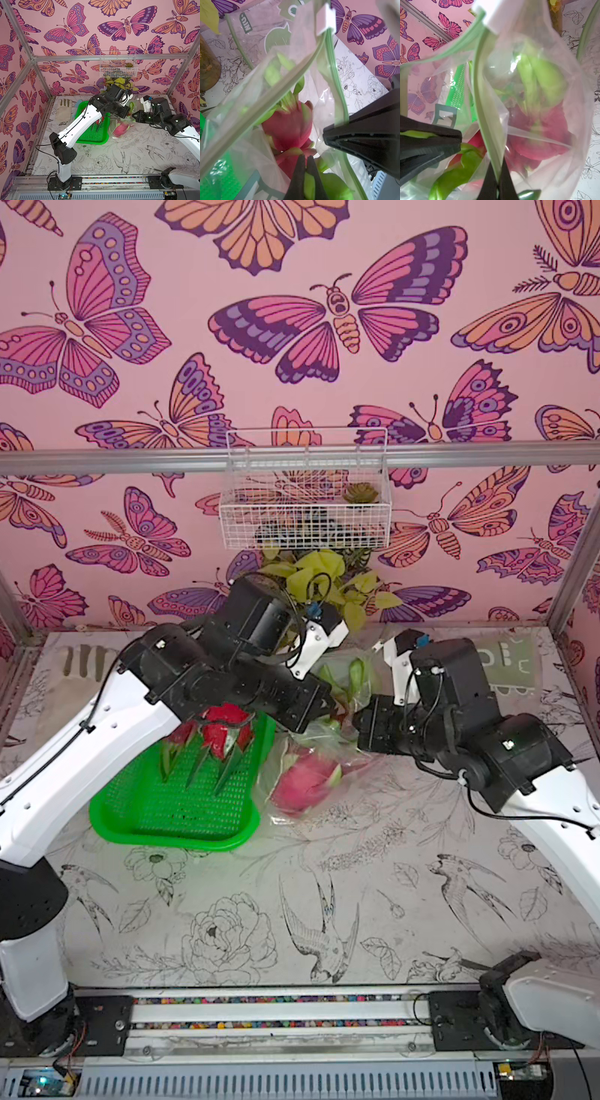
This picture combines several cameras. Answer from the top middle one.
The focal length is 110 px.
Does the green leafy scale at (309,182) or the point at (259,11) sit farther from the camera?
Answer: The point at (259,11)
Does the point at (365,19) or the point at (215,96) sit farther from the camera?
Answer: The point at (365,19)
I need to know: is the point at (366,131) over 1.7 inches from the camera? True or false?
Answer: True
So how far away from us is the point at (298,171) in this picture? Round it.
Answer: 3 inches
